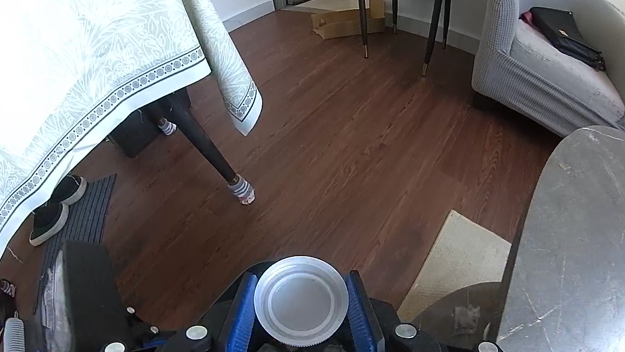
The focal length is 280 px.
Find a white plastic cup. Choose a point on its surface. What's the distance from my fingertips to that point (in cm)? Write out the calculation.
Where the fingertips would meet: at (302, 282), depth: about 12.9 cm
White plastic cup: at (299, 304), depth: about 11.0 cm
Forward = object depth - fingertip depth = 11.0 - 12.9 = -1.9 cm
Right of the fingertips: about -0.1 cm
Down from the fingertips: about 0.4 cm
Total distance = sqrt(forward^2 + right^2 + down^2) = sqrt((-1.9)^2 + (-0.1)^2 + 0.4^2) = 1.9 cm
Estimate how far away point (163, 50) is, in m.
0.32
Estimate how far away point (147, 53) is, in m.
0.31
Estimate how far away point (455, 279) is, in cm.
58.3
